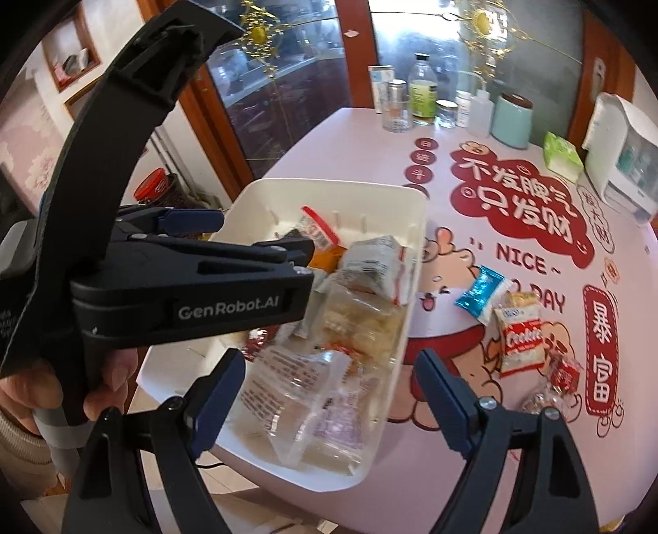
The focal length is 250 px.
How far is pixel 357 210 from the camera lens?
31.7 centimetres

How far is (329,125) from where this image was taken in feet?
1.862

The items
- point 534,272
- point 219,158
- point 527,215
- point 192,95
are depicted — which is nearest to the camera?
point 534,272

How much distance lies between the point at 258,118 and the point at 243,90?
145mm

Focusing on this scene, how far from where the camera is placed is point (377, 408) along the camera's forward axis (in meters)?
0.224

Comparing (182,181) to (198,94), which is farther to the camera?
(182,181)

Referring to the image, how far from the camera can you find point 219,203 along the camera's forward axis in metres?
1.331

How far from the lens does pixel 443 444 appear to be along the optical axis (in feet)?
0.643

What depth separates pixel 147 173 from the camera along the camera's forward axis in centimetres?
101.4

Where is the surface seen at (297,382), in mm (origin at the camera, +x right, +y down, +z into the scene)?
(-25, 77, 183)

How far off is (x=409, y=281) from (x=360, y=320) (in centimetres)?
6.2

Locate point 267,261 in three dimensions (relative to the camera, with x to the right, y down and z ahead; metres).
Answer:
(-0.025, -0.008, 0.097)

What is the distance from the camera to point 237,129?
0.914 metres

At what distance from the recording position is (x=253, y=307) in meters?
0.073

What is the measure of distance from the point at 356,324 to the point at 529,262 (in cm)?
27.5

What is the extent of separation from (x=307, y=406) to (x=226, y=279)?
146 mm

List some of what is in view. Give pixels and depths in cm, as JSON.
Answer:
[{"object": "Cookie pack", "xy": [520, 337], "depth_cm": 21.3}, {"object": "blue packet", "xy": [481, 294], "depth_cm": 25.0}]

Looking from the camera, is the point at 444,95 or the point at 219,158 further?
the point at 219,158
